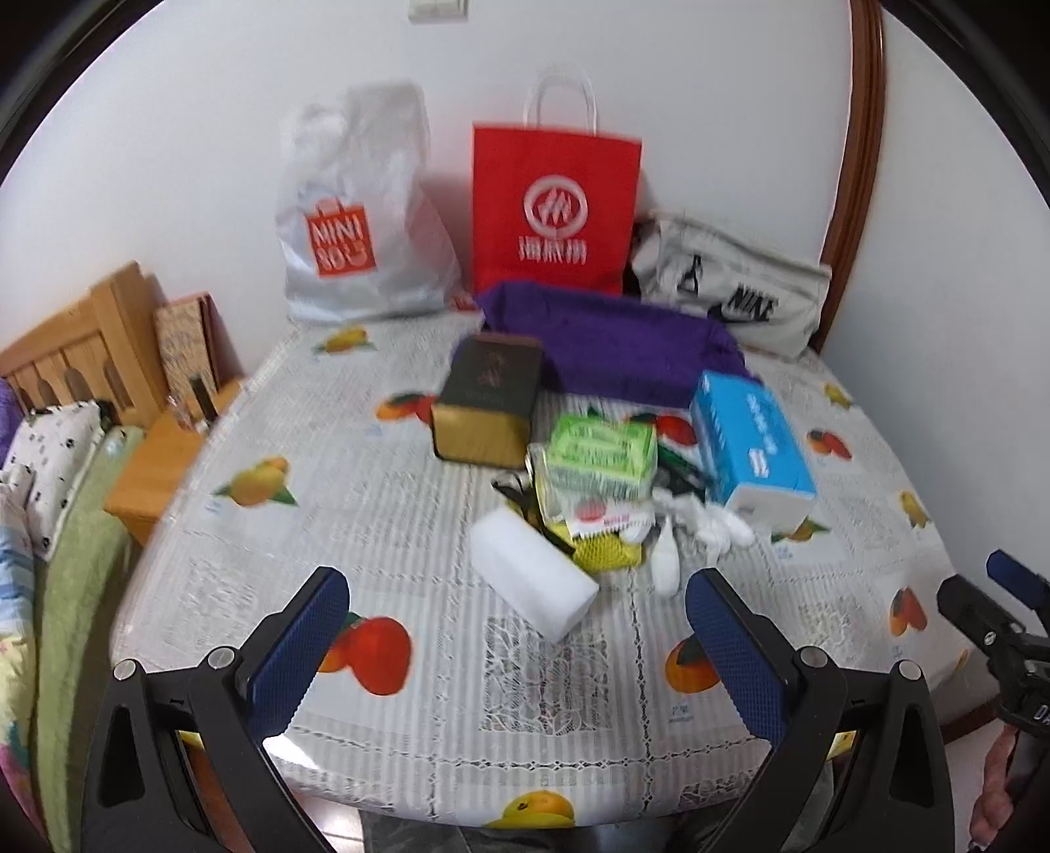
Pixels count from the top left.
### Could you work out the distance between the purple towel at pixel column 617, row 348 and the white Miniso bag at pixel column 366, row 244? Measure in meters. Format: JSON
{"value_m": 0.340}

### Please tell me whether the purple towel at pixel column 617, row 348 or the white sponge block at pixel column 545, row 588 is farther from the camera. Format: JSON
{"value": "purple towel"}

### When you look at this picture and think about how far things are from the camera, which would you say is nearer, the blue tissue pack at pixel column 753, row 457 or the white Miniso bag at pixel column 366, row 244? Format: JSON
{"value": "blue tissue pack"}

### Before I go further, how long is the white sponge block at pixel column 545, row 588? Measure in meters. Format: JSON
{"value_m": 0.082}

